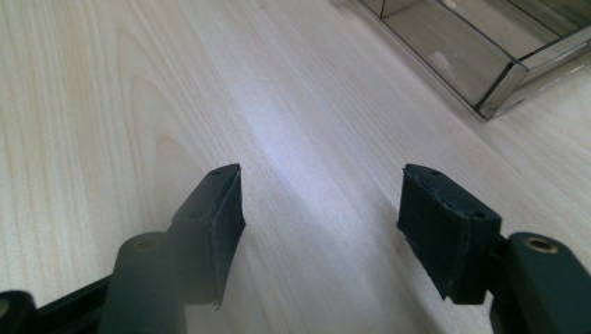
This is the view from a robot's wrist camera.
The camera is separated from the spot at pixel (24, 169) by 13 centimetres.
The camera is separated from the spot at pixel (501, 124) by 13 centimetres.
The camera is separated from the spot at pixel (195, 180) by 12 centimetres.
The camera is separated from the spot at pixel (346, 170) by 12 centimetres.
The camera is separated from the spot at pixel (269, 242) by 11 centimetres.
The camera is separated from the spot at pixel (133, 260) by 6 centimetres.
